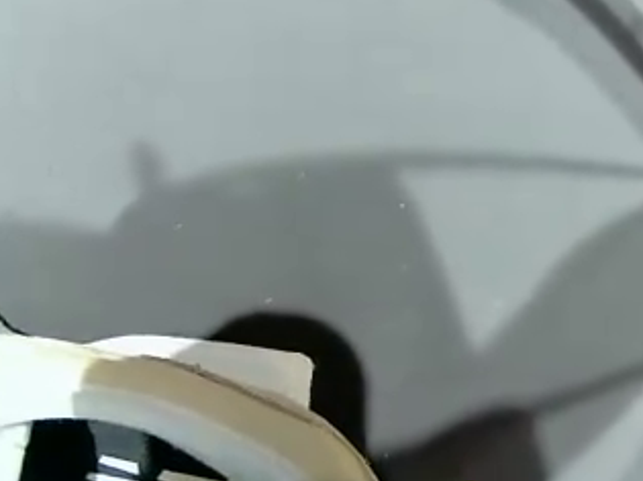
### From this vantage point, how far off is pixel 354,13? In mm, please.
I'd say 196 mm.

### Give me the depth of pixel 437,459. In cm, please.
The depth is 16.1 cm.

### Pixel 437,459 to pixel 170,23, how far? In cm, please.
My estimate is 23.1 cm.

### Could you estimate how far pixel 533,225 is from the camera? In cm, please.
About 19.3 cm.

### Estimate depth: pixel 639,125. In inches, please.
9.2 in or so.

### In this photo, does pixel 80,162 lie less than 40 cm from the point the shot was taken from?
yes

